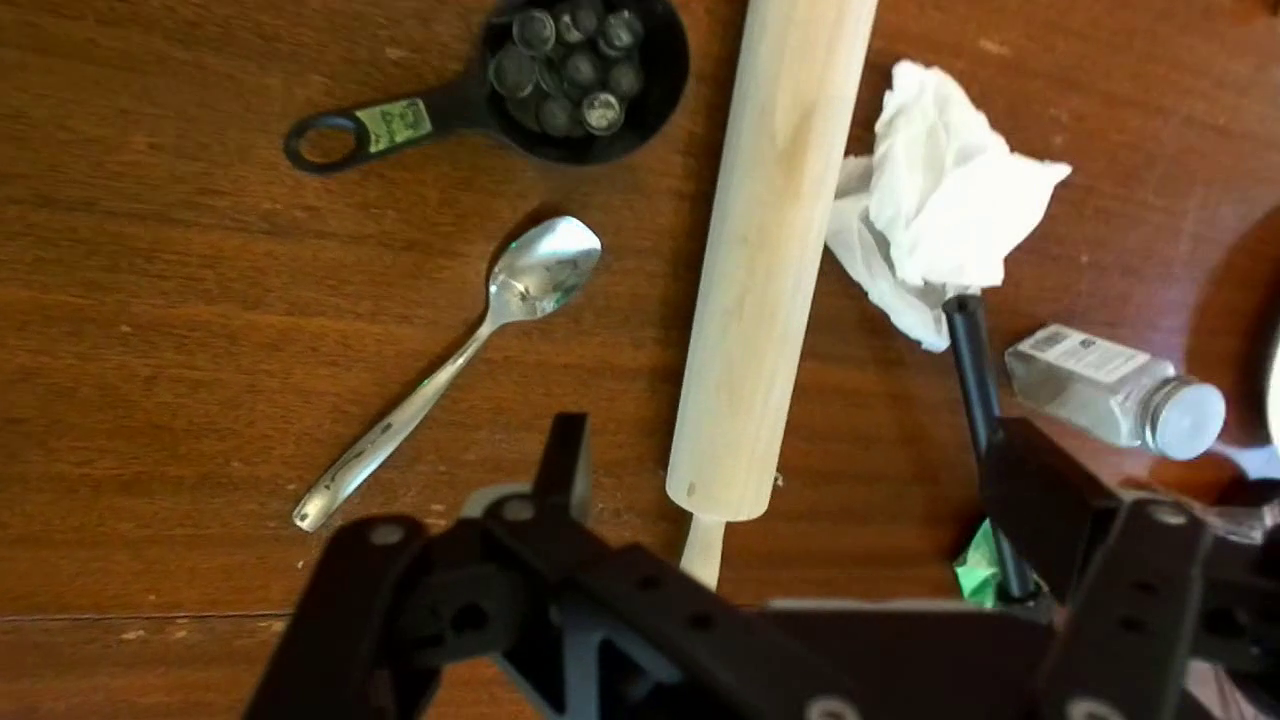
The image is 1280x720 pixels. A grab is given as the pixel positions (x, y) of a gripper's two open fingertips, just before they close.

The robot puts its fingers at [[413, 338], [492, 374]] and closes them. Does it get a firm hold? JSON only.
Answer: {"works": true}

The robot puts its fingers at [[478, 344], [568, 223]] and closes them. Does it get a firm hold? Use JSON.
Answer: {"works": false, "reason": "too_narrow"}

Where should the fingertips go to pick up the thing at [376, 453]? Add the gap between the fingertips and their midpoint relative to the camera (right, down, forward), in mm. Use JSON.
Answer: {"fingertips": [[444, 327], [489, 367]], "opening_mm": 30, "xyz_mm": [-90, -8, 369]}

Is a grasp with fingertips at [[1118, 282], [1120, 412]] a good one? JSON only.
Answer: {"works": false, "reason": "finger_hits_object"}

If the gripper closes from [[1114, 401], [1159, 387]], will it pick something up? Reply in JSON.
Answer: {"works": false, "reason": "too_narrow"}

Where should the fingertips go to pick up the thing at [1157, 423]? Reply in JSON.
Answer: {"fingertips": [[1140, 336], [1143, 457]]}

